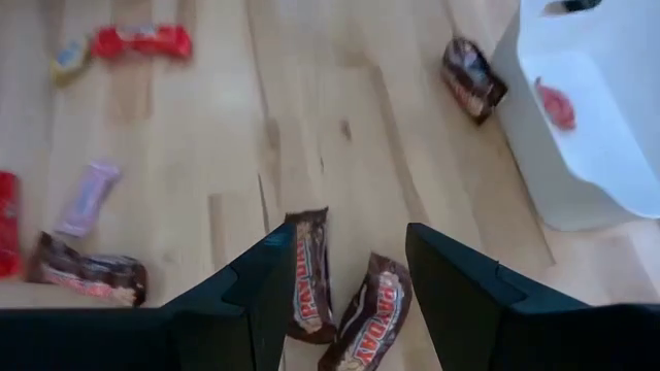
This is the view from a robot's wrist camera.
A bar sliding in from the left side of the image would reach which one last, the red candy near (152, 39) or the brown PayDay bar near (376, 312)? The brown PayDay bar
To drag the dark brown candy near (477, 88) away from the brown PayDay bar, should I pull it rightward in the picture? Yes
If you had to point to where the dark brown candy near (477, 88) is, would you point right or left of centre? Right
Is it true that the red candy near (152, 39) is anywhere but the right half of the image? Yes
